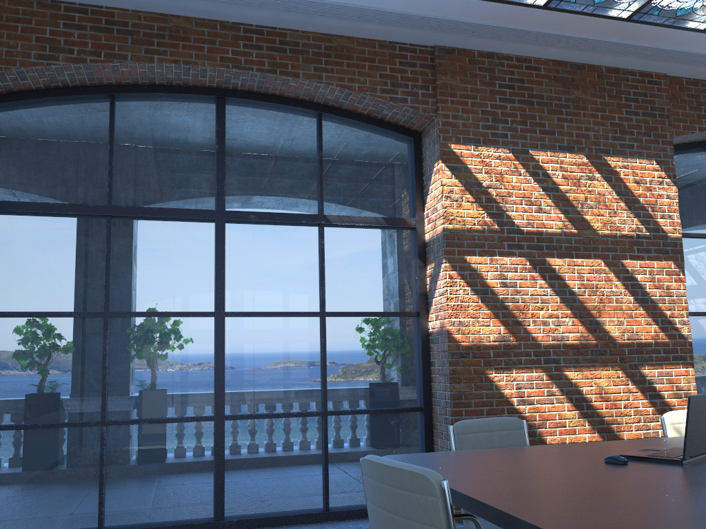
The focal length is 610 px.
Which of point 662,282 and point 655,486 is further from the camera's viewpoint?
point 662,282

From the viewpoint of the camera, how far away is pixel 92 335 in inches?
186

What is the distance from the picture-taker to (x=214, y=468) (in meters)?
4.78

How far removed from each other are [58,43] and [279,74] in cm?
164

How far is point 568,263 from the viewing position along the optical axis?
5378mm

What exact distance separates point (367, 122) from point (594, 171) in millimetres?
2121

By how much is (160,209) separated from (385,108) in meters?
2.08

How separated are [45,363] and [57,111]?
2.00m

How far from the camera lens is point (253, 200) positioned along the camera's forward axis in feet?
17.1

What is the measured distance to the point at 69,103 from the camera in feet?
16.1

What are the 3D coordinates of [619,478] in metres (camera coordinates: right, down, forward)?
(0.98, 0.70, 2.25)

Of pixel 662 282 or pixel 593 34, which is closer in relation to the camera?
pixel 593 34

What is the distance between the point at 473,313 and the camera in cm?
508

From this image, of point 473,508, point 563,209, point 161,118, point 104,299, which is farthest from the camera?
point 563,209

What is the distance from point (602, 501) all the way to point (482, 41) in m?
4.40

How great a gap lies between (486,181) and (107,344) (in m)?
3.38

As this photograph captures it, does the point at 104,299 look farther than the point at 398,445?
No

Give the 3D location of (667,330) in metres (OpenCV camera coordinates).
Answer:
(2.86, 0.38, 5.56)

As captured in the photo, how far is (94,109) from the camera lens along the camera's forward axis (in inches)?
195

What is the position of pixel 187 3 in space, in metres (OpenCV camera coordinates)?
(-1.25, -2.16, 4.62)

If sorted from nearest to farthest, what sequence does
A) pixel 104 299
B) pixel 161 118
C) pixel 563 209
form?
pixel 104 299
pixel 161 118
pixel 563 209

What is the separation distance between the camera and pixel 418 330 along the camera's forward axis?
540 centimetres

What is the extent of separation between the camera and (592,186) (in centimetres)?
555
